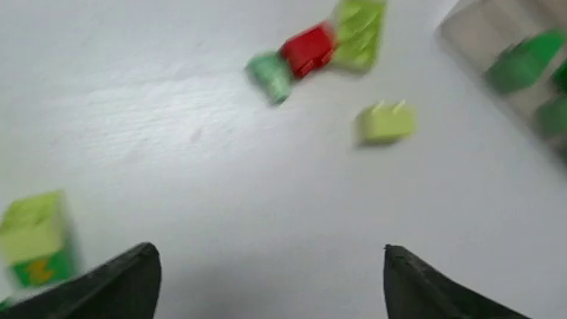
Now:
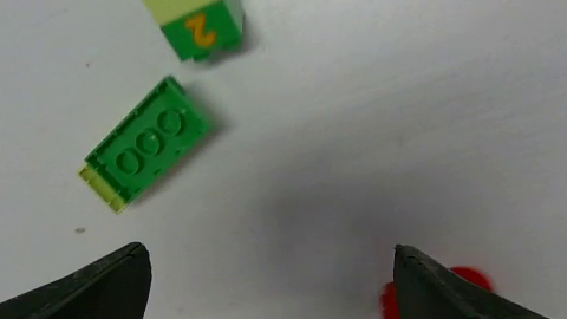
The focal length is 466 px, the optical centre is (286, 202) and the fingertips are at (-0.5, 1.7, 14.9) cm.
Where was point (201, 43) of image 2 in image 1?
[41, 276]
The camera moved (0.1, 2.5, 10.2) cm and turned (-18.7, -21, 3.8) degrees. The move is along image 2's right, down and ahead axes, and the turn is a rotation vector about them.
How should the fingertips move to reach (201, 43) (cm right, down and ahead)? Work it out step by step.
Same point in image 1: (41, 276)
Lens distortion: small
Without the rotation = (41, 276) rotated by (18.7, 21, -3.8) degrees = (232, 130)
Parallax in y = 130 - 43 = 87 px
Pixels from centre = 130 - 202 = -72 px
Depth = (focal length * move down - pixels from centre * move ahead) / parallax = (466 * 2.5 - (-72) * 10.2) / 87 = (1165 - (-734.4)) / 87 = 1899.4 / 87 = 21.8 cm
Right of the camera = (x - centre x) * depth / focal length = (201 - 286) * 21.8 / 466 = -4.0 cm
Down from the camera = (y - centre y) * depth / focal length = (43 - 202) * 21.8 / 466 = -7.4 cm
Offset = (right, down, depth) - fingertips = (-4.0, -7.4, 21.8) - (-0.5, 1.7, 14.9) = (-3.5, -9.1, 6.9) cm
If I closed now, would that point be between the fingertips? no
